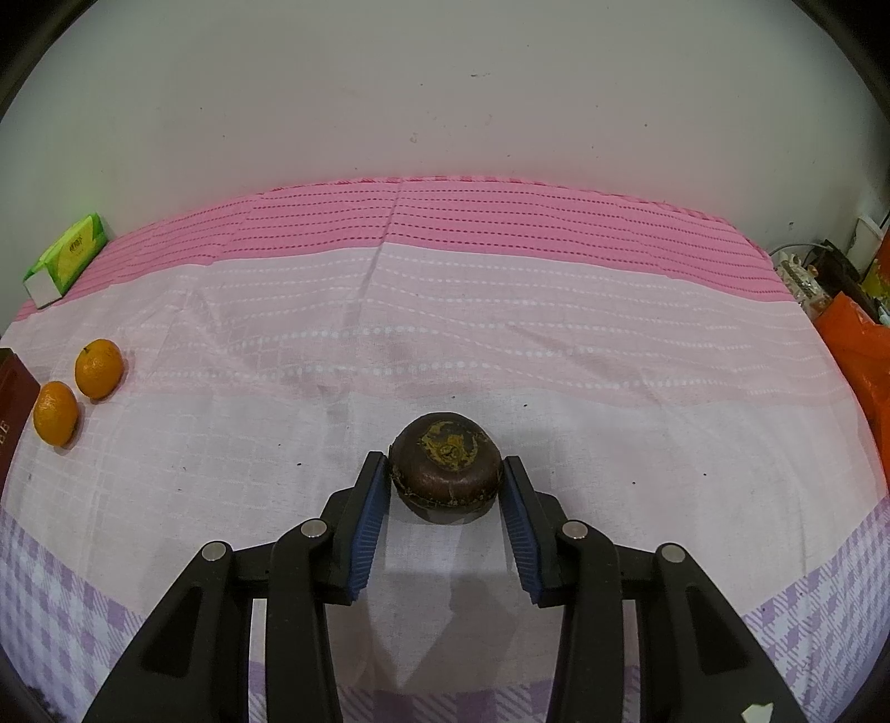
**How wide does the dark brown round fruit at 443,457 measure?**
It's about 0.036 meters across.

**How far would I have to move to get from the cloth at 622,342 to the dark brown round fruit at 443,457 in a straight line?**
I'd say 0.128 meters.

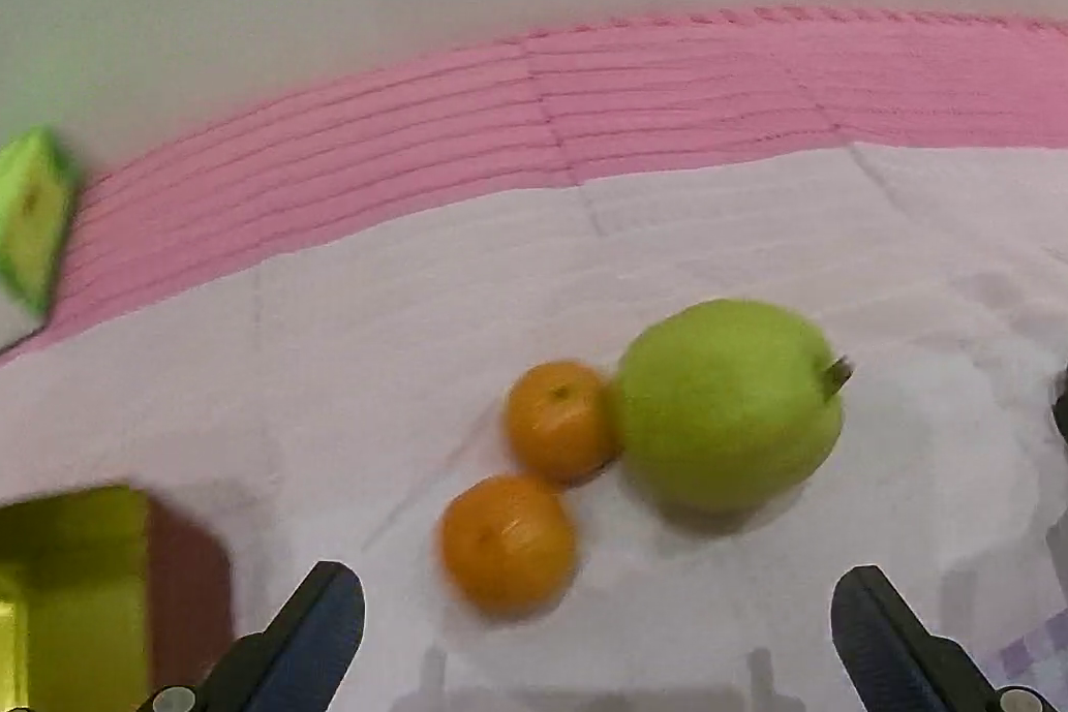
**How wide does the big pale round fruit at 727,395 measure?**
It's about 0.065 meters across.

